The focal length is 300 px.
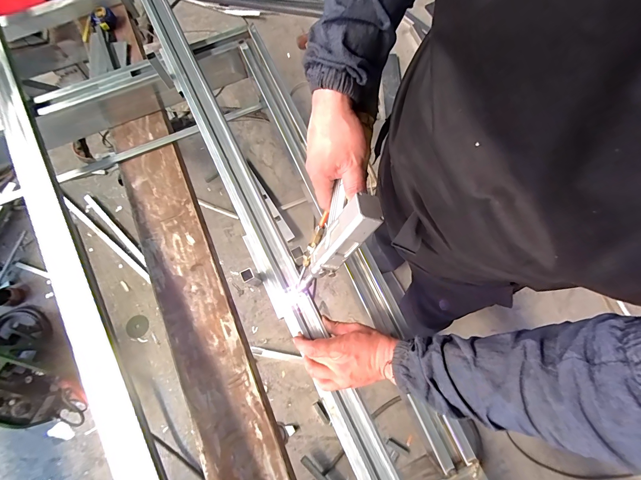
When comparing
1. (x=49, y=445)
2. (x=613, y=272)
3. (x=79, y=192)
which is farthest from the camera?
(x=79, y=192)

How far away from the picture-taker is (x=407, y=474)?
1.726 feet

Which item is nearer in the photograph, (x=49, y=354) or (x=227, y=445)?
(x=227, y=445)

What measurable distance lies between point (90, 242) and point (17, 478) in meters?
0.931

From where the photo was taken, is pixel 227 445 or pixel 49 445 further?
pixel 49 445

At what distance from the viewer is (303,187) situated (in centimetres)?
144.1

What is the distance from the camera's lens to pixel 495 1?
189 millimetres

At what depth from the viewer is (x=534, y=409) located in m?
0.295

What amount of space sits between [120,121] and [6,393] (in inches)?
37.55

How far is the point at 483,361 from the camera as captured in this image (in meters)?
0.346

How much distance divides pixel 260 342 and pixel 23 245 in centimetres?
120.0

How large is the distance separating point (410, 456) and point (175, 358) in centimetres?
95.4

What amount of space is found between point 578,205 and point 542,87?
7.9 cm

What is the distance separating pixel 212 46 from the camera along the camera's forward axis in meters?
0.742

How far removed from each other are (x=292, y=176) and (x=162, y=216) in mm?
814

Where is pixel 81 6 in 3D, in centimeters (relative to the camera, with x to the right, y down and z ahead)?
(-72.8, -71.2, 90.7)

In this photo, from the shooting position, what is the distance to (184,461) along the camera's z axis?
1.141 m

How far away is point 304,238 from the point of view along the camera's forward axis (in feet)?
4.536

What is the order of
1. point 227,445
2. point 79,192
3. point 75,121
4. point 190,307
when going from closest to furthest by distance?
point 227,445 → point 190,307 → point 75,121 → point 79,192

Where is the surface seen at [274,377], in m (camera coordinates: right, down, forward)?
(-0.191, 0.564, 1.227)

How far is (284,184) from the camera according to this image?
4.759ft

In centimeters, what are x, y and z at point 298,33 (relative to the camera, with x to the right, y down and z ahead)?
(-12.7, -120.3, 173.1)

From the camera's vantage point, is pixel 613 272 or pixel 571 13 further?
pixel 613 272
